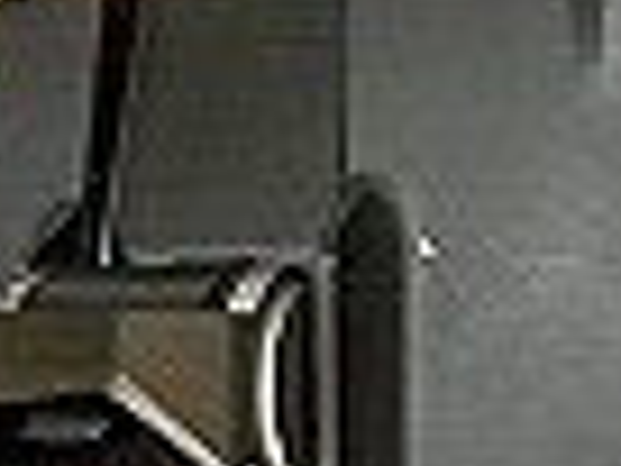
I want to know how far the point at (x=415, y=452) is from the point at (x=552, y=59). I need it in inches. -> Close to 8.8 inches.
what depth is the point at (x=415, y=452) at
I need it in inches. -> Somewhere near 17.9 inches.
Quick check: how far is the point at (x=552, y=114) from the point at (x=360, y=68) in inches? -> roughly 4.4 inches
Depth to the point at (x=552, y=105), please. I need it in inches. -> About 18.1 inches.
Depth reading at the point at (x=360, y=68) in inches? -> The point at (x=360, y=68) sits about 19.6 inches away.
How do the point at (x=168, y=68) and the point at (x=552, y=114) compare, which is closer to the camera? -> The point at (x=552, y=114), by the look of it.
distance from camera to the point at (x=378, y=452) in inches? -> Roughly 18.1 inches.
